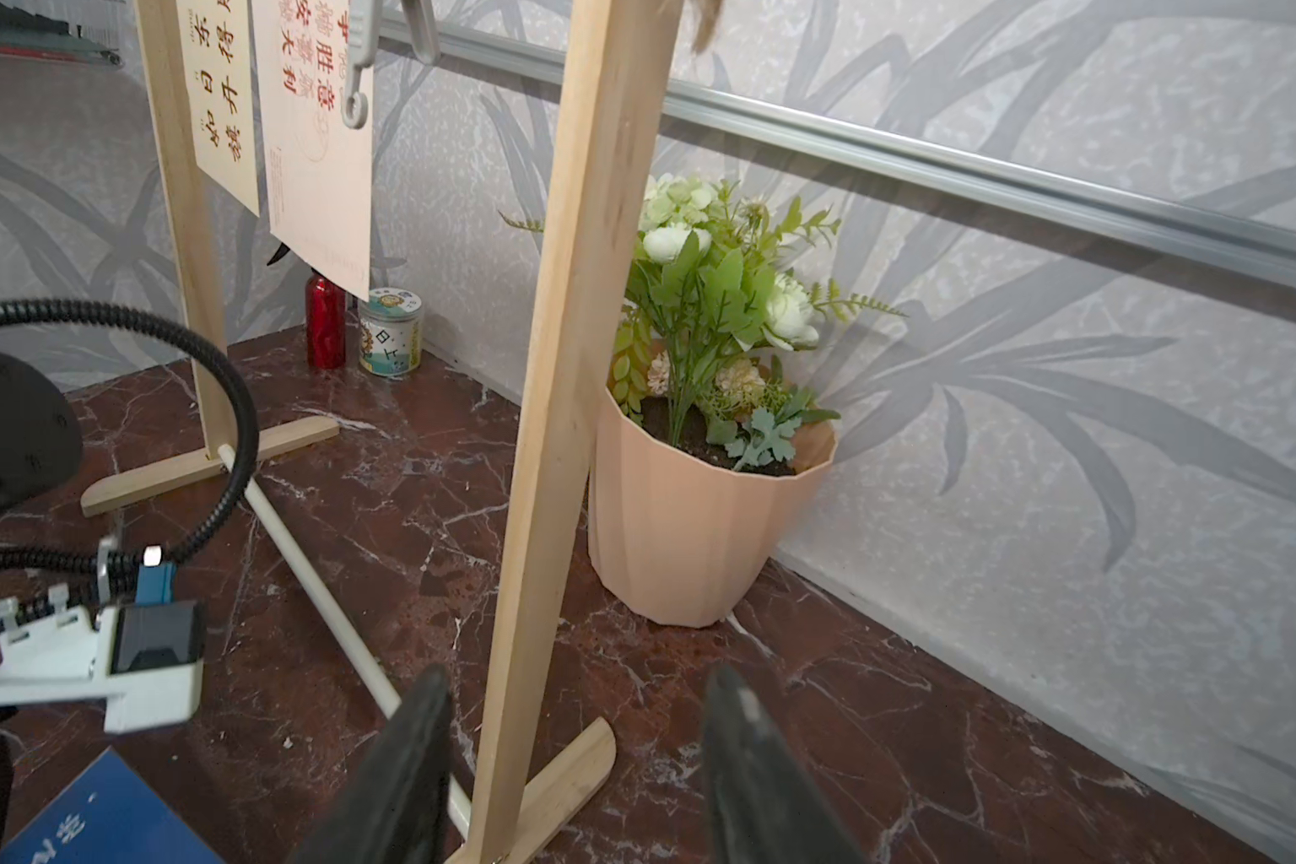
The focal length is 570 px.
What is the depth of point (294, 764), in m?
0.36
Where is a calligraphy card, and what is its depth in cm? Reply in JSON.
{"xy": [225, 54], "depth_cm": 31.6}
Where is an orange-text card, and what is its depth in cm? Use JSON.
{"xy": [315, 143], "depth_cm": 26.8}
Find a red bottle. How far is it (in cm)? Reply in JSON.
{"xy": [324, 322], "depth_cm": 72.1}
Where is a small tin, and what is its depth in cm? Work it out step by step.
Location: (390, 332)
Endpoints: (390, 287), (390, 377)
Apparent span = 377 - 287 = 90 px
Real span ≈ 11.2 cm
Depth = focal length * real span / apparent span = 570 * 11.2 / 90 = 70.9 cm
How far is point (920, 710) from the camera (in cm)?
48.3
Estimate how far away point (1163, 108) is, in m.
0.39
